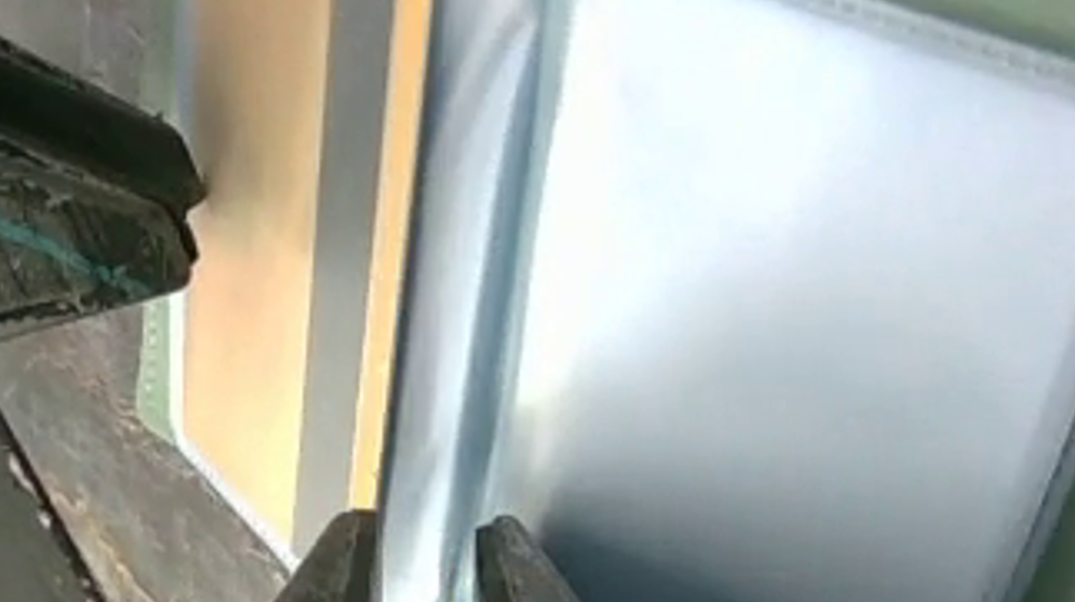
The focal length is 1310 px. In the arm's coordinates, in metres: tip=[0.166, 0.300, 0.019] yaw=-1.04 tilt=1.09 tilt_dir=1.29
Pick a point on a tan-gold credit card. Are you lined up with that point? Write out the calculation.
Tan-gold credit card: at (304, 21)
Where the gripper would land if lowered straight down: (452, 537)
Gap right in the image: about -0.029 m
Gap up in the image: about 0.060 m
Image right, in the arm's axes = (cos(yaw), sin(yaw)) = (cos(-1.04), sin(-1.04)) = (0.506, -0.862)
Image up, in the arm's axes = (-sin(yaw), cos(yaw)) = (0.862, 0.506)
Move = gap right * image right + gap up * image up = -0.029 * (0.506, -0.862) + 0.060 * (0.862, 0.506) = (0.037, 0.055) m
Goal = tip + move = (0.166, 0.300) + (0.037, 0.055) = (0.203, 0.355) m
Distance to move = sqrt(0.037^2 + 0.055^2) = 0.066 m
Lined up (within 0.02 m)? 0.066 >= 0.02, so no
